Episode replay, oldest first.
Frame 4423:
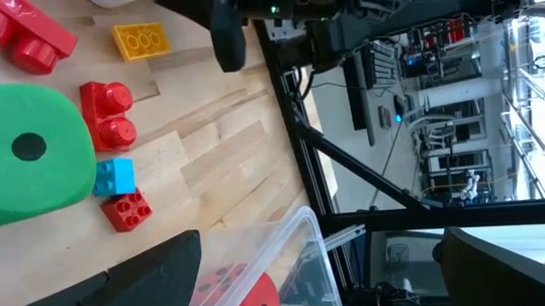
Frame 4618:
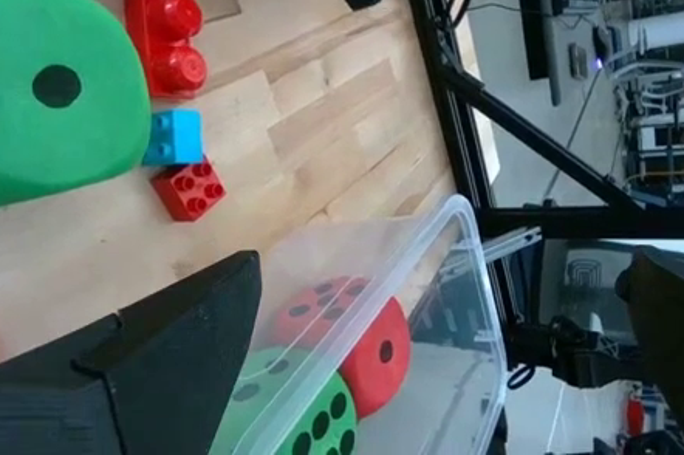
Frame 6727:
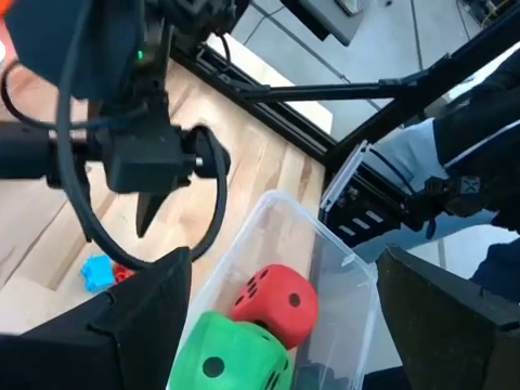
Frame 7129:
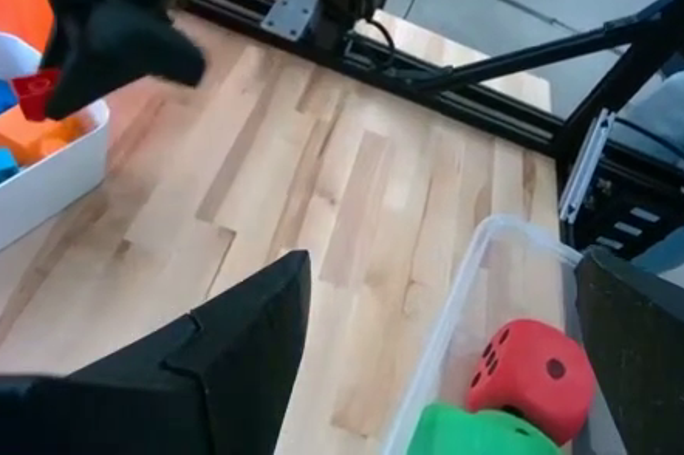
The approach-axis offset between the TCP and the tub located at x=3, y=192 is 23.3 cm.
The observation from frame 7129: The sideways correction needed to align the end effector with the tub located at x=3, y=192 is 29.1 cm left.
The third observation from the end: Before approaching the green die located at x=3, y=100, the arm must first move 15.0 cm left and 2.2 cm up.
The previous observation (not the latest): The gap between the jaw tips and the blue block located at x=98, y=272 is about 31.7 cm.
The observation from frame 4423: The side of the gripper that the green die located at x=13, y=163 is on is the left.
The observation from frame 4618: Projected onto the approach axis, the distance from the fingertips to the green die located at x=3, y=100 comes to 7.9 cm.
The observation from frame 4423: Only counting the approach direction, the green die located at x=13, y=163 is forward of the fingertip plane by 7.8 cm.
